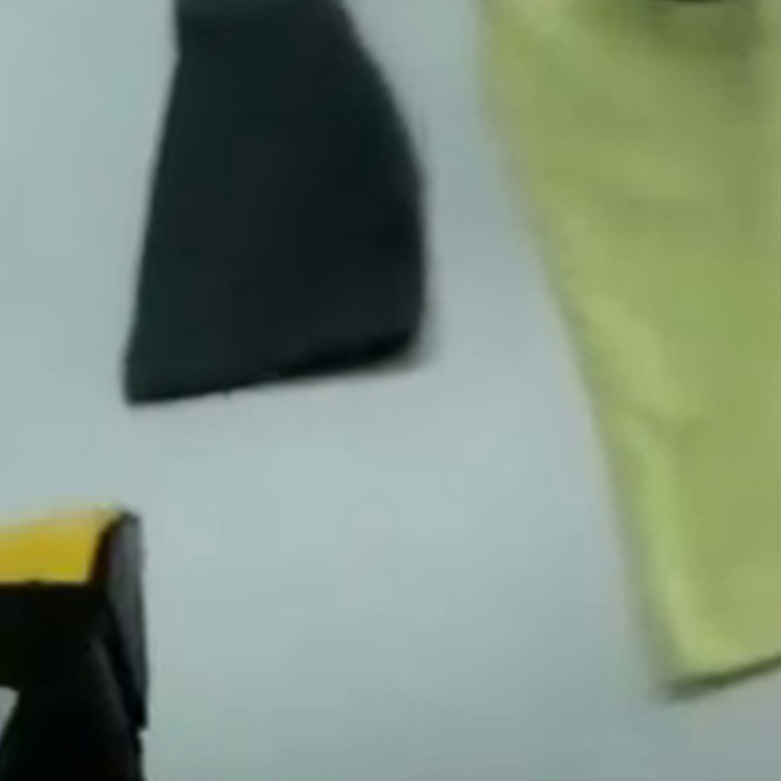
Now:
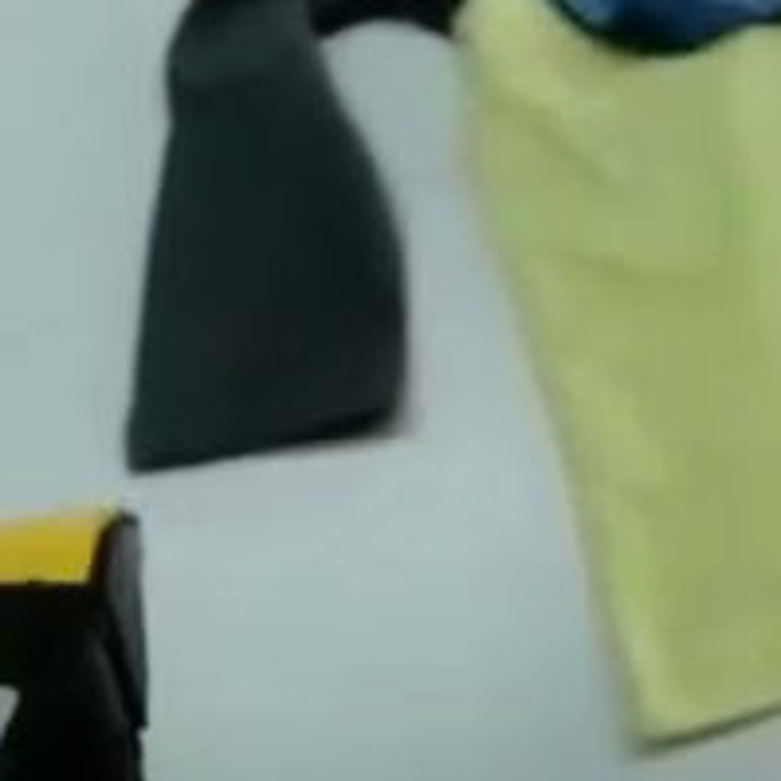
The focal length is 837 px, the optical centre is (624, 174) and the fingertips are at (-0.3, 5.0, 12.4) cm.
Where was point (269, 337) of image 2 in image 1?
[280, 267]
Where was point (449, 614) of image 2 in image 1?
[471, 548]
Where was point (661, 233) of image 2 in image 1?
[682, 169]
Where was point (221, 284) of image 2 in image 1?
[231, 214]
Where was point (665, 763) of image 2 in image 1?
[696, 705]
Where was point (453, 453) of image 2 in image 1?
[473, 381]
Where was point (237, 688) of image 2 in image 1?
[245, 631]
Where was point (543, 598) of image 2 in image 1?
[569, 529]
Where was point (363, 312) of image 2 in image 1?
[379, 242]
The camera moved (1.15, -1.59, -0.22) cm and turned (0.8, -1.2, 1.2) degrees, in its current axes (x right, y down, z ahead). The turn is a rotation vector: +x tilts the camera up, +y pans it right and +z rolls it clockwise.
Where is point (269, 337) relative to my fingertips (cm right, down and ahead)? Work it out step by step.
Match in image 1: (280, 267)
Lens distortion: too large to triangulate
Depth by eye ≈ 22.0 cm
Right of the camera ≈ -10.1 cm
Down from the camera ≈ 4.6 cm
From the fingertips = (right, down, depth) − fingertips = (-10.1, 4.6, 22.0) − (-0.3, 5.0, 12.4) = (-9.8, -0.4, 9.6) cm
Is that point where the fingertips would close? no
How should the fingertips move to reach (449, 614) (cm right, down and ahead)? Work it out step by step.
Match in image 1: (471, 548)
Lens distortion: too large to triangulate
Depth by eye ≈ 17.1 cm
Right of the camera ≈ -4.0 cm
Down from the camera ≈ 10.2 cm
From the fingertips = (right, down, depth) − fingertips = (-4.0, 10.2, 17.1) − (-0.3, 5.0, 12.4) = (-3.7, 5.2, 4.7) cm
Is that point where the fingertips would close? no
